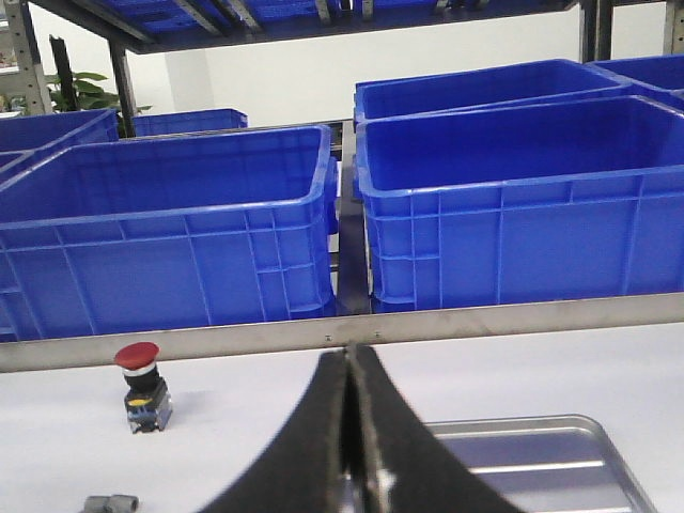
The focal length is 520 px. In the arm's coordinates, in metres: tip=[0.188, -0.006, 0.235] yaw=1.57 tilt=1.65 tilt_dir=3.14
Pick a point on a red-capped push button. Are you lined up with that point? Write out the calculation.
Red-capped push button: pixel (139, 355)
Going straight down, the gripper lands: below the picture
Gap right in the picture ≈ -0.206 m
Gap up in the picture ≈ 0.321 m
Picture right, in the arm's axes = (cos(yaw), sin(yaw)) = (cos(1.57), sin(1.57)) = (0.001, 1.000)
Picture up, in the arm's axes = (-sin(yaw), cos(yaw)) = (-1.000, 0.001)
Move = gap right × picture right + gap up × picture up = -0.206 × (0.001, 1.000) + 0.321 × (-1.000, 0.001) = (-0.321, -0.206) m
Goal = tip + move = (0.188, -0.006) + (-0.321, -0.206) = (-0.133, -0.212) m
Distance to move = √((-0.321)² + (-0.206)²) = 0.381 m
Lined up (within 0.02 m)? 0.381 ≥ 0.02, so no
